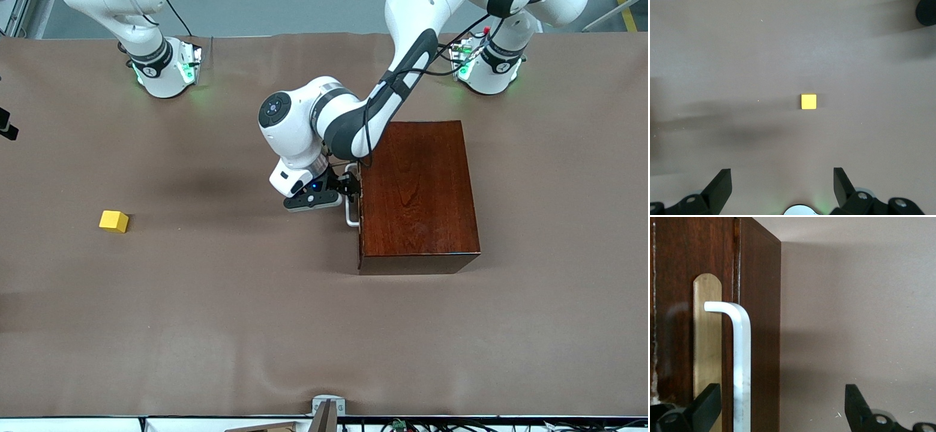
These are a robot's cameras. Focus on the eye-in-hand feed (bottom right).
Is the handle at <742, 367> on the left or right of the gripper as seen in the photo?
Left
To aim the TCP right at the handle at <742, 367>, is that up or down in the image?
Up
